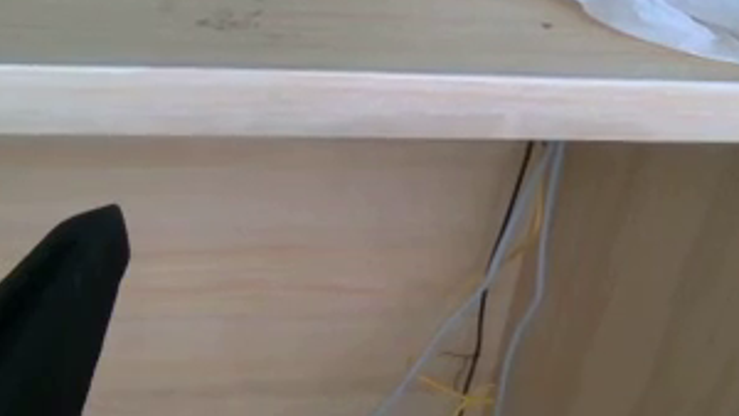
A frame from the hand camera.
the surface at [267, 52] depth: 0.204 meters
the surface at [321, 11] depth: 0.232 meters
the surface at [555, 235] depth: 0.765 meters
